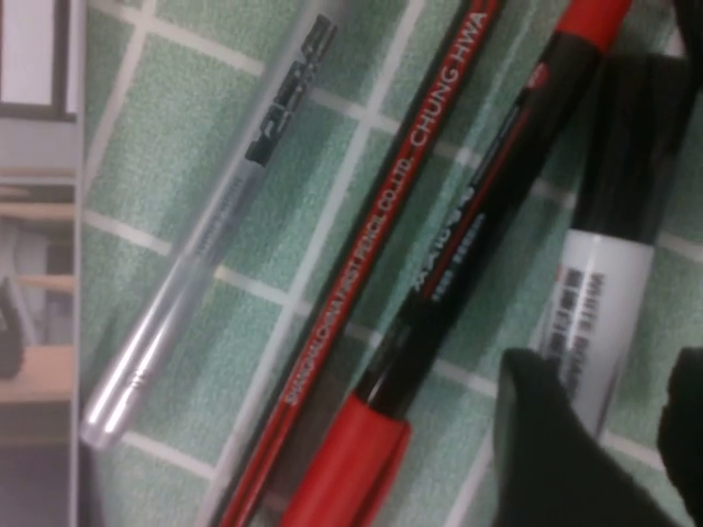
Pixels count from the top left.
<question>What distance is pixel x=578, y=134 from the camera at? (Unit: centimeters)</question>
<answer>Roughly 13.4 cm from the viewpoint.</answer>
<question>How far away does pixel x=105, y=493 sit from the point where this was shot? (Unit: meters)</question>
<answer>Approximately 0.147 m.</answer>
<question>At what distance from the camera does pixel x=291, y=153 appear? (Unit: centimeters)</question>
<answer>That's 13.8 cm.</answer>
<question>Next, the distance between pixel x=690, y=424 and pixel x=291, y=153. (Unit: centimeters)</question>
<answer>I get 8.8 cm.</answer>
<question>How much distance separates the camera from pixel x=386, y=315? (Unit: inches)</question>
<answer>Roughly 5.5 in.</answer>
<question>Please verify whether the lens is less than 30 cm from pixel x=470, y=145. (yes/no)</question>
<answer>Yes</answer>
